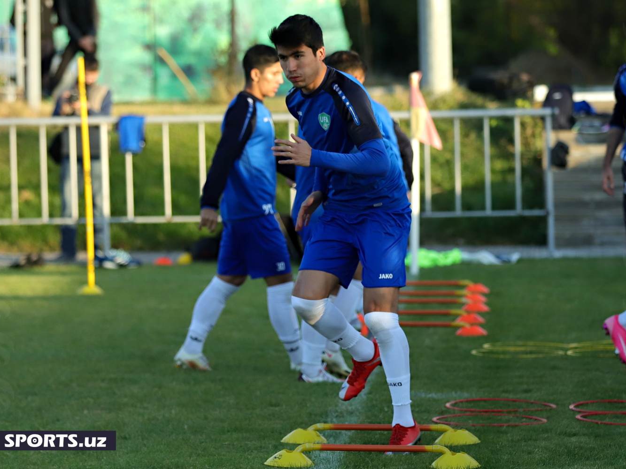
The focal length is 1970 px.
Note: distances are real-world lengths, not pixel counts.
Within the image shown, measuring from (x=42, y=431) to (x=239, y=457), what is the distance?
1.41 metres

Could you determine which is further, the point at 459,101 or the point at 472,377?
the point at 459,101

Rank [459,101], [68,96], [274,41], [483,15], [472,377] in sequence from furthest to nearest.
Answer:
1. [483,15]
2. [459,101]
3. [68,96]
4. [472,377]
5. [274,41]

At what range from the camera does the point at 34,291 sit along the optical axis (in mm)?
20289

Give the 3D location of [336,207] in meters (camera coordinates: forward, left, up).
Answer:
(8.99, -0.11, 0.12)

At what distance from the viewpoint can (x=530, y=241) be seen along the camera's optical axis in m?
29.0

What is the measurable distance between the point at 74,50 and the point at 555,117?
37.7ft

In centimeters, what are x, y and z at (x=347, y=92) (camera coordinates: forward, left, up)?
(848, -15, 61)

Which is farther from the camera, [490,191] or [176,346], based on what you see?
[490,191]

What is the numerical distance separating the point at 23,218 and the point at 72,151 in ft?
12.4

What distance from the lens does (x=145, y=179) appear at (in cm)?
3030

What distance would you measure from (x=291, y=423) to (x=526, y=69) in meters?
36.8

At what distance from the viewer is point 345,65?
483 inches

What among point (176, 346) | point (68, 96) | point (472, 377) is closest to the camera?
point (472, 377)

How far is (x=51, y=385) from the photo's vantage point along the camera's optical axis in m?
11.4

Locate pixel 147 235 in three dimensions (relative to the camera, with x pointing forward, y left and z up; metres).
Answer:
(29.76, 2.50, -0.01)

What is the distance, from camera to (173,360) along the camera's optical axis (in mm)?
13042

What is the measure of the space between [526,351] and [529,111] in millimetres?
12353

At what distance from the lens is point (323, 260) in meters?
8.83

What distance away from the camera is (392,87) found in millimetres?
35121

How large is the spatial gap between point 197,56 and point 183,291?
22.3 meters

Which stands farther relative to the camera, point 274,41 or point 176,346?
point 176,346

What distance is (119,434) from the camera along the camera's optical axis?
8.99 meters
